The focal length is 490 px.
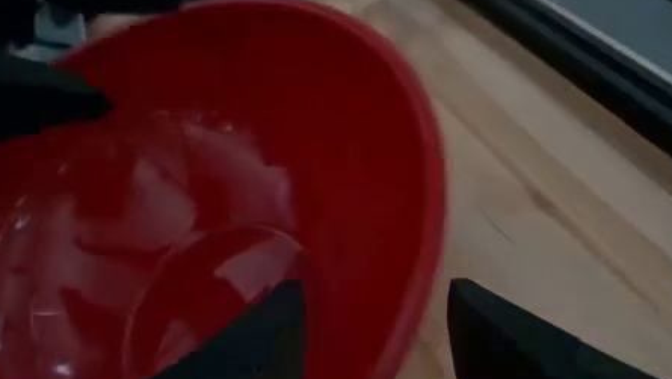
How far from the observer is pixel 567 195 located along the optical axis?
252 millimetres

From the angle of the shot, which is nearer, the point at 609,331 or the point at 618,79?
the point at 609,331

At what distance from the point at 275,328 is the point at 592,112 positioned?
0.26m

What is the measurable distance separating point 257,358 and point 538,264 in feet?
0.65

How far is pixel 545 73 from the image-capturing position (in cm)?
30.4

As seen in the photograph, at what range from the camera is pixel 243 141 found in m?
0.22

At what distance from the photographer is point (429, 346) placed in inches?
8.90

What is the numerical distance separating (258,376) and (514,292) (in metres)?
0.19

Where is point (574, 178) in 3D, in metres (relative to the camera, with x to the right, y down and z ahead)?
(0.122, -0.005, 0.256)

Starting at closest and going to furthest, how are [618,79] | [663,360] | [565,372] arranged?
[565,372]
[663,360]
[618,79]

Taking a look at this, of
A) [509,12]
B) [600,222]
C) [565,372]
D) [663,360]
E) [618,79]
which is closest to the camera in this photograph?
[565,372]

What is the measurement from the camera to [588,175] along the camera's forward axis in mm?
255

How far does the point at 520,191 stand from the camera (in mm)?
261

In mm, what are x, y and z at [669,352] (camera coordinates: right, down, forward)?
(135, 66, 198)

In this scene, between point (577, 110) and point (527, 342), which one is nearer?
point (527, 342)

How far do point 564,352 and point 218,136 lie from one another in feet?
0.59

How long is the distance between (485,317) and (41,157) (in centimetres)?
20.2

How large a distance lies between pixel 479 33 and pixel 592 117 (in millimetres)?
102

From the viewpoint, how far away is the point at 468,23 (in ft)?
1.15

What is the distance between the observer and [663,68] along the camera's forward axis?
270 mm

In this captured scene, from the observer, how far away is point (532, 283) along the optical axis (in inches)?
9.06

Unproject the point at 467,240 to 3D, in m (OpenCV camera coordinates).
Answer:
(0.067, 0.026, 0.252)

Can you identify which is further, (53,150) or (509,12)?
(509,12)
